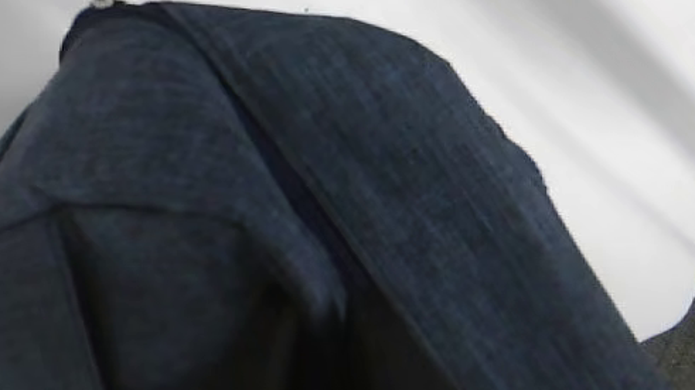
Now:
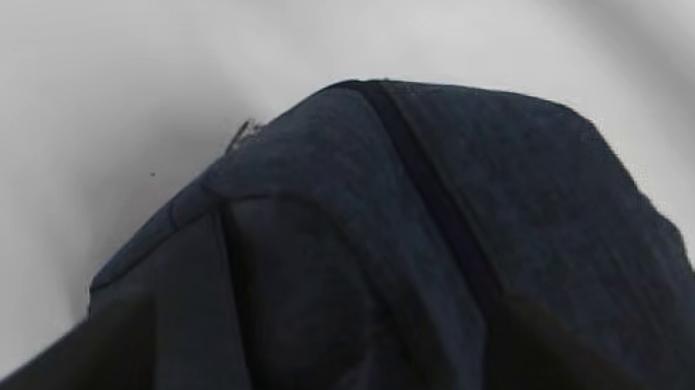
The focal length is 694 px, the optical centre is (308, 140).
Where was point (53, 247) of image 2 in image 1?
out of view
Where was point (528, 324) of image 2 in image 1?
on the gripper
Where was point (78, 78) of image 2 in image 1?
out of view
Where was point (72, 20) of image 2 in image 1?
out of view
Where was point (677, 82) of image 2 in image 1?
out of view
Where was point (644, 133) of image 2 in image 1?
out of view
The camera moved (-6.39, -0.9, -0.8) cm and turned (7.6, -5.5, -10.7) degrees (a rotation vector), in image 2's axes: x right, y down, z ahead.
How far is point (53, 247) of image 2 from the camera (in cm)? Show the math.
In image 1: out of view, so can't triangulate
Estimated depth ≈ 31.7 cm
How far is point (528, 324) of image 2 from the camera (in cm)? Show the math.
In image 1: it moves with the camera, so can't triangulate
Estimated depth ≈ 10.4 cm
